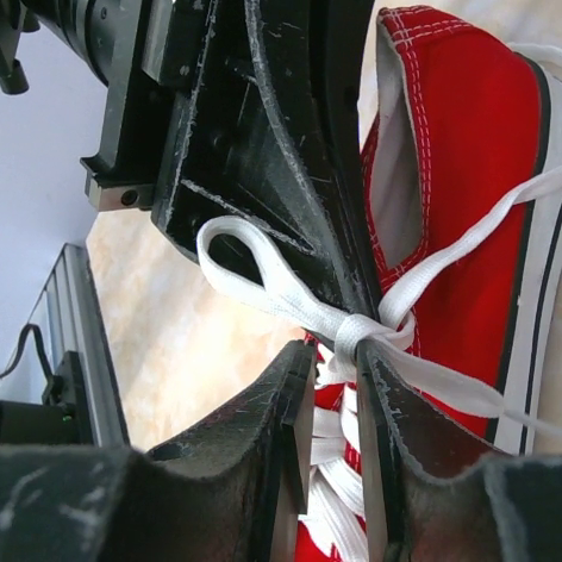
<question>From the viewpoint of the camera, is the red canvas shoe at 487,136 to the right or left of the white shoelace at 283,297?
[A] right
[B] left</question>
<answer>A</answer>
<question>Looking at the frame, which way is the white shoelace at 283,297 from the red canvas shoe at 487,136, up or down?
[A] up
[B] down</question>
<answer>B</answer>
